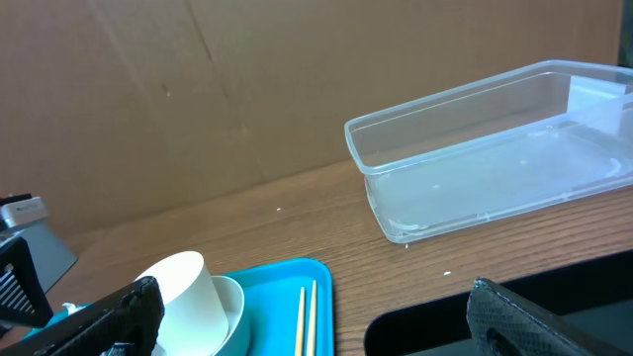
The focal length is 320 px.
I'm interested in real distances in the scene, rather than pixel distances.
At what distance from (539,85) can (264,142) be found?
0.458m

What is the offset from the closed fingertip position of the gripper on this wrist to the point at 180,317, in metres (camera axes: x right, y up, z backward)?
(-0.112, -0.084, -0.174)

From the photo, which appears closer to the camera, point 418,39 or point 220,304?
point 220,304

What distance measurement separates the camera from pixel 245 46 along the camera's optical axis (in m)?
0.546

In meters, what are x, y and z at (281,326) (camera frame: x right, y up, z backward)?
(-0.032, -0.151, -0.321)

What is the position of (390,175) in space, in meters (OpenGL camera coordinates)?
(0.079, 0.001, -0.332)

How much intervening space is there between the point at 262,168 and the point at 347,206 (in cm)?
23.0

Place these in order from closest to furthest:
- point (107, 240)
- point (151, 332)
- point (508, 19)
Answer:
point (151, 332) < point (508, 19) < point (107, 240)

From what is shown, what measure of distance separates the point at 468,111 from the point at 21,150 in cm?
83.5

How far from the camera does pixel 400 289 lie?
1.052 feet

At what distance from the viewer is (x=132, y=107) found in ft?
1.951

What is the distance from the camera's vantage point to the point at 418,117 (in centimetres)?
48.0

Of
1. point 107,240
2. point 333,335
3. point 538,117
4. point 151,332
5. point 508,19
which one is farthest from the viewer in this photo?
point 107,240

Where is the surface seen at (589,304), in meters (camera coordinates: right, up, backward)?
(0.212, -0.098, -0.244)

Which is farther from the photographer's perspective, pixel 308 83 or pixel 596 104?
pixel 308 83

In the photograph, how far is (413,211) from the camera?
36.0cm

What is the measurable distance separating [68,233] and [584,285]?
2.989ft

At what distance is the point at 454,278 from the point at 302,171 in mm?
392

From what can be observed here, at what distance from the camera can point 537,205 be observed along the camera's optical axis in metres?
0.357

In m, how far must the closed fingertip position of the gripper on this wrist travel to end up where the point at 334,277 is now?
0.282

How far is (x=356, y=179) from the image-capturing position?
0.555 metres

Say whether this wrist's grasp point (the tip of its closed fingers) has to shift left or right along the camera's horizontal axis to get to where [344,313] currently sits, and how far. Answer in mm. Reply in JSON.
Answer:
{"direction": "right", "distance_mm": 31}

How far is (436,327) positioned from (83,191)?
73.1 cm

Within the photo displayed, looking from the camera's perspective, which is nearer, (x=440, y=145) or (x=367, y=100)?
(x=440, y=145)

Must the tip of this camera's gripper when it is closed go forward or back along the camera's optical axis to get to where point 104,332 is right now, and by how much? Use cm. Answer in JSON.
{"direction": "back", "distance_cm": 2.5}

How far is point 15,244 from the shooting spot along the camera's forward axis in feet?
0.883

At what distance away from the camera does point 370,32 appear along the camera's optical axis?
0.535m
